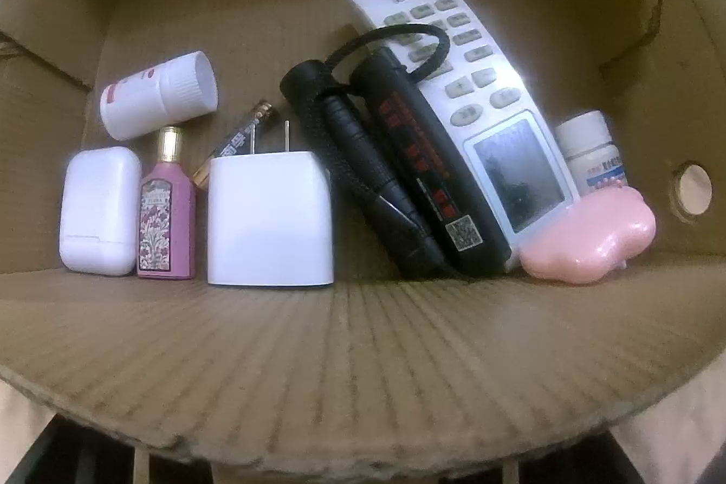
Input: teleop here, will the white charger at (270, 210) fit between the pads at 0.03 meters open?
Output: No
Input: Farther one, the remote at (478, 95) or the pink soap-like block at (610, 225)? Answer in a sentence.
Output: Between the pink soap-like block at (610, 225) and the remote at (478, 95), the one that lies farther from the camera is the remote.
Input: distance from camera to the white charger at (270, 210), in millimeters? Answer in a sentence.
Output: In this image, the depth of the white charger at (270, 210) is roughly 102 millimeters.
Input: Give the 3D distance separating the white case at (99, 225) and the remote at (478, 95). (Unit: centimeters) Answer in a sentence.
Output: The vector from the white case at (99, 225) to the remote at (478, 95) has a length of 15.4 centimeters.
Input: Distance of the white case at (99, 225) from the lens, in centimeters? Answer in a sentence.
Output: The white case at (99, 225) appears at a camera distance of 11.2 centimeters.
